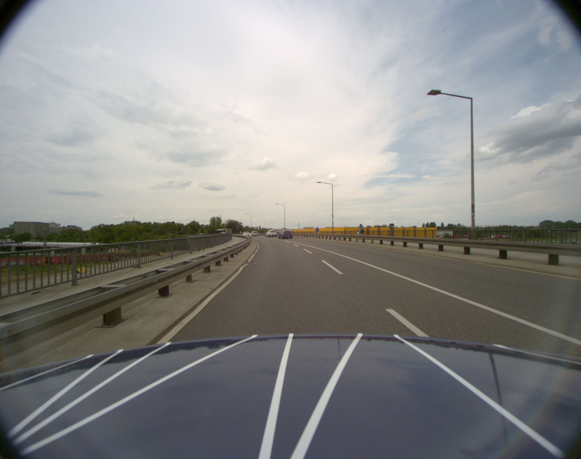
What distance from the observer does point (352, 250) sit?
14.3m

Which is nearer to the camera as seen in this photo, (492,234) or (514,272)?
(514,272)

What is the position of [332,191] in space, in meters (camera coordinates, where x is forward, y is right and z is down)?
(32.07, 6.41, -6.33)

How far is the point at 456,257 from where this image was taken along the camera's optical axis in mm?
8909

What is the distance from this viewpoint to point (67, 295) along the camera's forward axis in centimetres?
497

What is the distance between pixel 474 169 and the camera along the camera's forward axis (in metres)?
11.4

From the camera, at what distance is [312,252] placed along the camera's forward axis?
14.3 metres

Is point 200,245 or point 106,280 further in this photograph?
point 200,245

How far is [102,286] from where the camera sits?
576 centimetres

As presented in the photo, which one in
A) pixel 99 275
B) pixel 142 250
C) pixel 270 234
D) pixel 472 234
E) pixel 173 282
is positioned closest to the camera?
pixel 173 282

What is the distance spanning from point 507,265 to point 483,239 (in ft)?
15.1

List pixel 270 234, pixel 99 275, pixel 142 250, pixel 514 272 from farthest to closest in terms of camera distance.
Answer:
pixel 270 234
pixel 142 250
pixel 99 275
pixel 514 272

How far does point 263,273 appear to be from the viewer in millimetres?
7989

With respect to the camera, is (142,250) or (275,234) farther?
(275,234)

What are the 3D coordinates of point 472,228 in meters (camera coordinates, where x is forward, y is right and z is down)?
(11.47, 10.17, -0.19)

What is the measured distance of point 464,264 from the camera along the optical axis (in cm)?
788

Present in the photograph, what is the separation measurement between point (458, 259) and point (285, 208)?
49688mm

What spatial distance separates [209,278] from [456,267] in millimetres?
8943

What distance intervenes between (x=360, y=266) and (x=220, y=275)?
5.48 metres

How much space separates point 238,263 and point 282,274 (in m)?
3.47

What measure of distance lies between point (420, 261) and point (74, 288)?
11.8 meters

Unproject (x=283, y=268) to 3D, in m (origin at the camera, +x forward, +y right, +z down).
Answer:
(8.79, -0.37, 1.57)

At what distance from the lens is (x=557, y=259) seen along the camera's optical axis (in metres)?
5.68
